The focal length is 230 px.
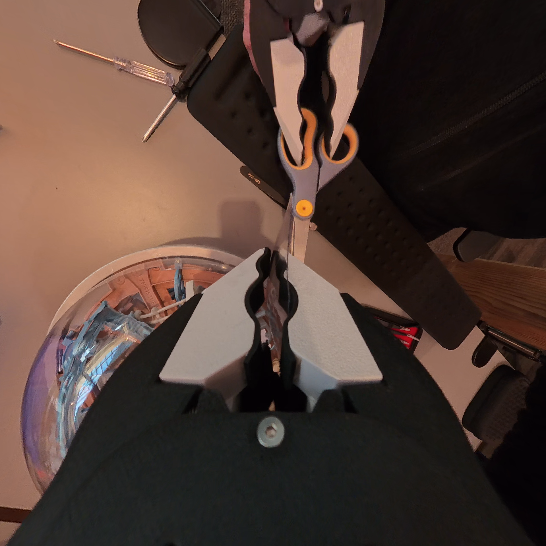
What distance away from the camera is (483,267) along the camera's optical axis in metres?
0.764

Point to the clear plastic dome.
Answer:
(88, 339)

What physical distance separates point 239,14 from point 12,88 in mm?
1058

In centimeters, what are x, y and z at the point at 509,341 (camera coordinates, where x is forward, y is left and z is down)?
(53.9, -55.6, 16.2)

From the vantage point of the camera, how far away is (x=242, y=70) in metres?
0.233

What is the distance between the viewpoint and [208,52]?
235 millimetres

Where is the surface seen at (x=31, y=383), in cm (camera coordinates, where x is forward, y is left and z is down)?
(14.6, 15.4, 7.0)

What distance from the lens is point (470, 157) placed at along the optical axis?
0.731ft

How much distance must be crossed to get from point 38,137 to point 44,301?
0.520ft

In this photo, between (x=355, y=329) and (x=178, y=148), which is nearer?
(x=355, y=329)

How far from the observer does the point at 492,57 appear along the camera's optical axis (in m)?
0.171

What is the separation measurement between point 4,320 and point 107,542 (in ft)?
1.029

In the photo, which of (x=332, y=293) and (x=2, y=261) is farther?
(x=2, y=261)

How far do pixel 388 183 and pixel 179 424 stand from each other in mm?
336

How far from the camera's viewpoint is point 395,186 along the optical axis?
0.972 ft

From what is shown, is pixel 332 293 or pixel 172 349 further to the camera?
pixel 332 293

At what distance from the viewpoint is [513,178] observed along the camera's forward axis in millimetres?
211

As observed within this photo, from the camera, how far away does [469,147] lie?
218 millimetres
